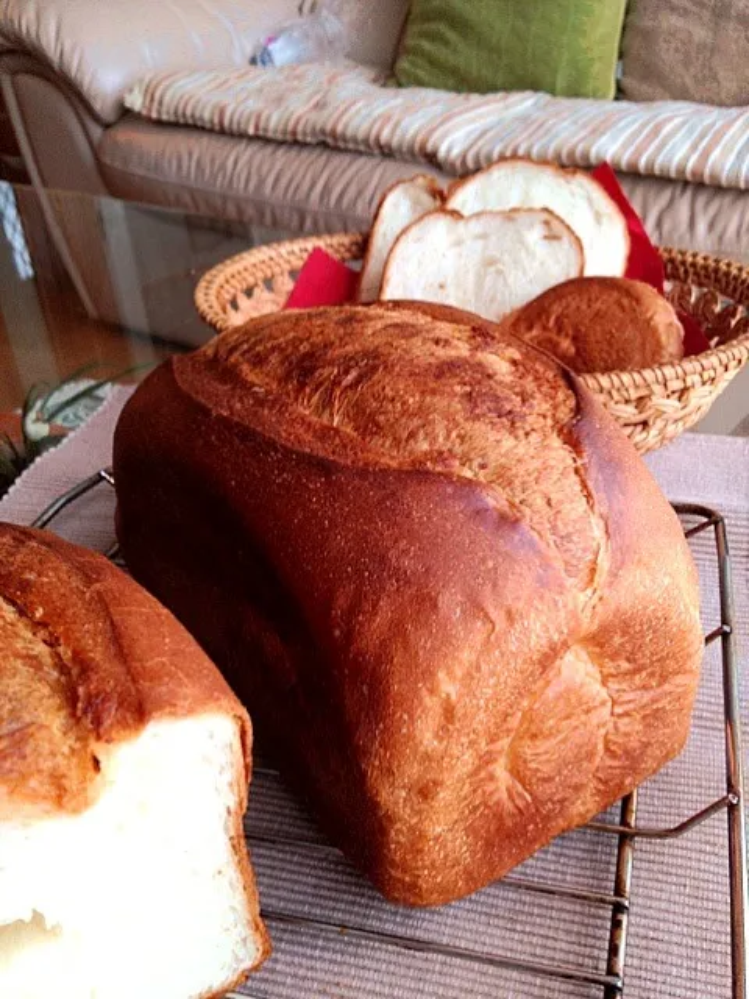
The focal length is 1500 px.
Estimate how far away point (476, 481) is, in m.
0.562
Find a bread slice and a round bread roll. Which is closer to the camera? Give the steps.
Bread slice: at (481, 259), depth ≈ 83.1 cm
Round bread roll: at (601, 325), depth ≈ 74.4 cm
Depths: 74.4 < 83.1
Closer to the camera: round bread roll
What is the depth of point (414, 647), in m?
0.537
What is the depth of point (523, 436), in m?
0.580
